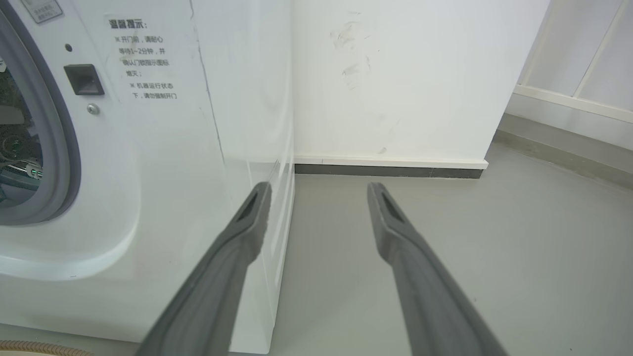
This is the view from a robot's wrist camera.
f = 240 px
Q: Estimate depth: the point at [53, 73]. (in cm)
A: About 17.1cm.
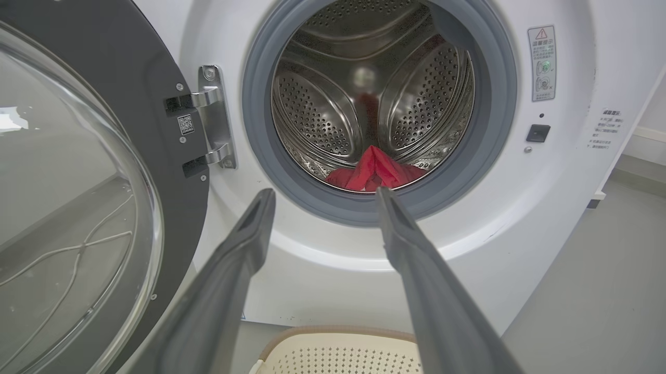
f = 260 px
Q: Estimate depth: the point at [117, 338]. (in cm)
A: About 20.3cm.
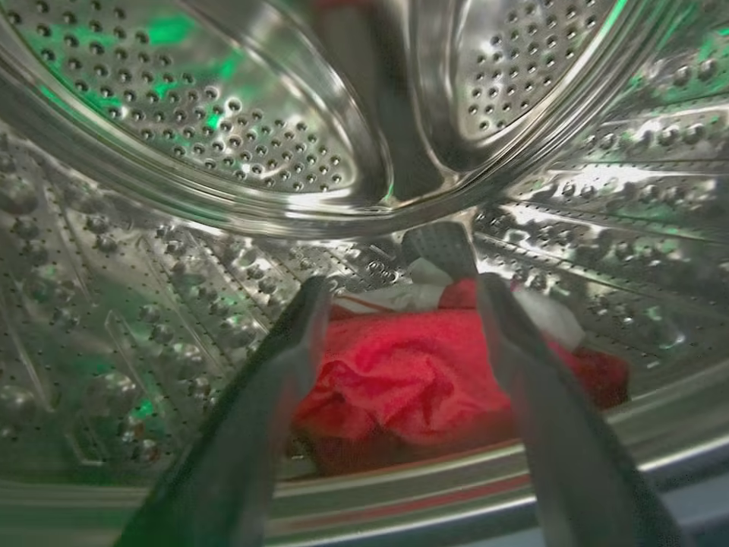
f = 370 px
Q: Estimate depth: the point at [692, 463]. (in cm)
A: About 12.2cm.
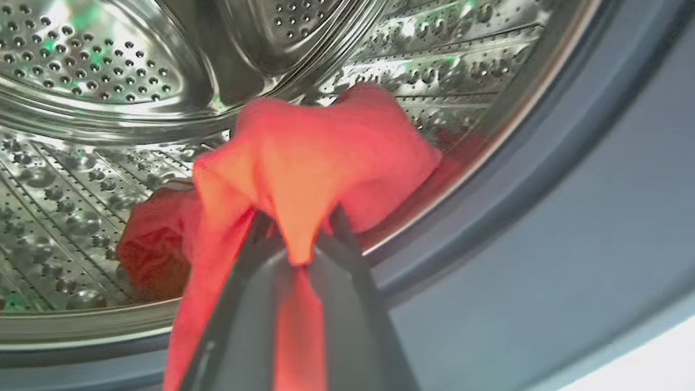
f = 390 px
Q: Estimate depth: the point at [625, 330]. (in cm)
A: About 14.5cm.
